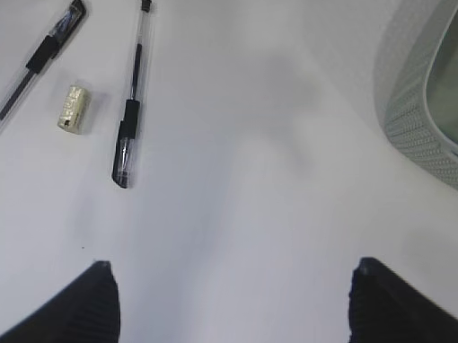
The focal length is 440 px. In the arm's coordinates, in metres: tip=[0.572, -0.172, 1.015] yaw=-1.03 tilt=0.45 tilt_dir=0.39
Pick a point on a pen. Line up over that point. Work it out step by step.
Pen: pixel (74, 14)
Spot straight below the gripper: (207, 216)
Error right in the image ≈ -0.101 m
Error up in the image ≈ 0.159 m
Image right, in the arm's axes = (cos(yaw), sin(yaw)) = (cos(-1.03), sin(-1.03)) = (0.515, -0.857)
Image up, in the arm's axes = (-sin(yaw), cos(yaw)) = (0.857, 0.515)
Move = error right * image right + error up * image up = -0.101 * (0.515, -0.857) + 0.159 * (0.857, 0.515) = (0.084, 0.168) m
New position = tip + move = (0.572, -0.172) + (0.084, 0.168) = (0.656, -0.004) m
Distance to move = sqrt(0.084^2 + 0.168^2) = 0.188 m
Lined up to begin with (within 0.02 m)? 0.188 >= 0.02, so no
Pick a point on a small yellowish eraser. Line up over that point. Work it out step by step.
Small yellowish eraser: pixel (76, 100)
Spot straight below the gripper: (207, 216)
Error right in the image ≈ -0.094 m
Error up in the image ≈ 0.088 m
Image right, in the arm's axes = (cos(yaw), sin(yaw)) = (cos(-1.03), sin(-1.03)) = (0.515, -0.857)
Image up, in the arm's axes = (-sin(yaw), cos(yaw)) = (0.857, 0.515)
Move = error right * image right + error up * image up = -0.094 * (0.515, -0.857) + 0.088 * (0.857, 0.515) = (0.027, 0.126) m
New position = tip + move = (0.572, -0.172) + (0.027, 0.126) = (0.599, -0.046) m
Distance to move = sqrt(0.027^2 + 0.126^2) = 0.129 m
Lined up to begin with (within 0.02 m)? 0.129 >= 0.02, so no
